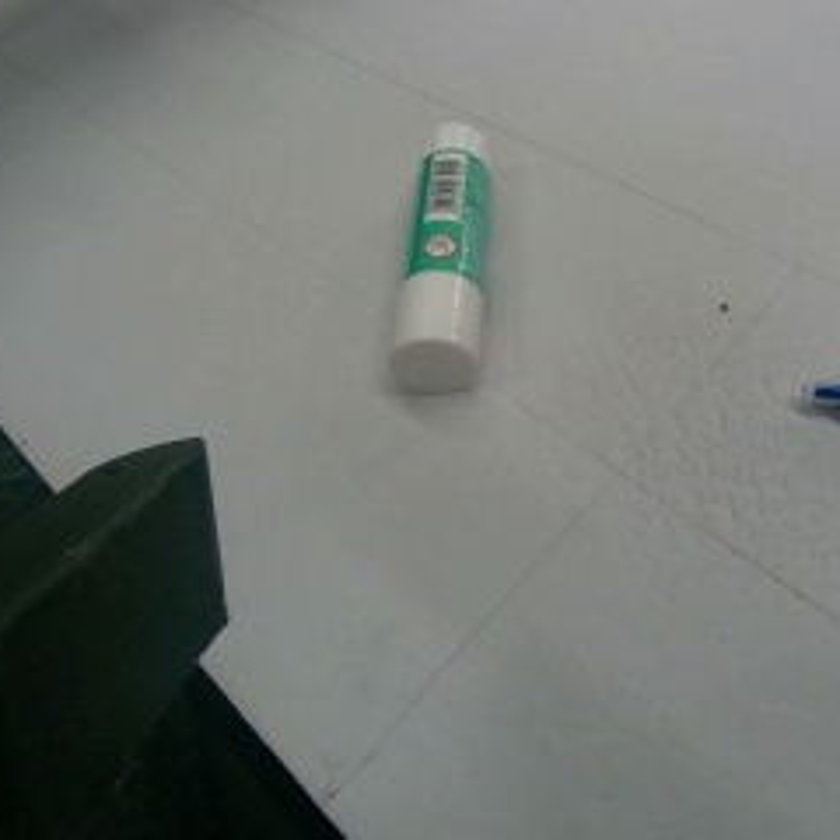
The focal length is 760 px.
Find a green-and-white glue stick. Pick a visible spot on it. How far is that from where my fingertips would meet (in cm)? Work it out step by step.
Where the fingertips would meet: pixel (579, 477), depth ≈ 11.2 cm
Green-and-white glue stick: pixel (442, 292), depth ≈ 21.8 cm
Ahead = object depth - fingertip depth = 21.8 - 11.2 = 10.6 cm
Right of the fingertips ≈ -3.1 cm
Down from the fingertips ≈ -4.5 cm
Straight-line distance = √(ahead² + right² + down²) = √(10.6² + (-3.1)² + (-4.5)²) = 11.9 cm
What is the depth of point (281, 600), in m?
0.20
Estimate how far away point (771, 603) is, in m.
0.18
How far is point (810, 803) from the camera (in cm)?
15.8
